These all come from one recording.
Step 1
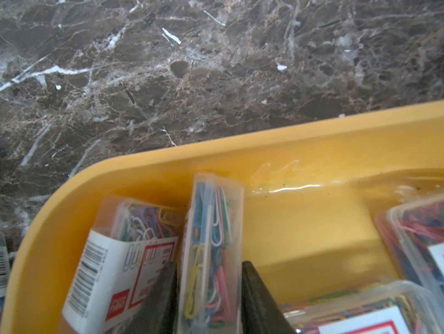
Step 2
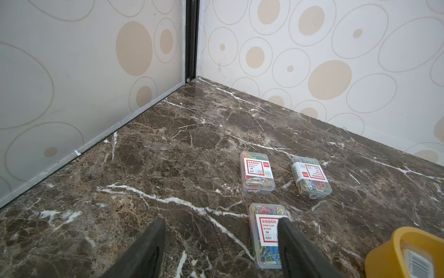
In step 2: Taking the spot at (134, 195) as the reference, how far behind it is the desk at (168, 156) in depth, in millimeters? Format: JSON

{"estimate_mm": 58}

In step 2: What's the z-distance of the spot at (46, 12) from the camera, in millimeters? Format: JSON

{"estimate_mm": 212}

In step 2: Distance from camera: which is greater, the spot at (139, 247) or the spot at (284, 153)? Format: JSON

{"estimate": "spot at (284, 153)"}

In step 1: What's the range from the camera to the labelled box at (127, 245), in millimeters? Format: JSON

{"estimate_mm": 80}

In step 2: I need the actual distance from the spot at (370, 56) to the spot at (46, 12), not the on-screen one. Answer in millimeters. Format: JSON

{"estimate_mm": 643}

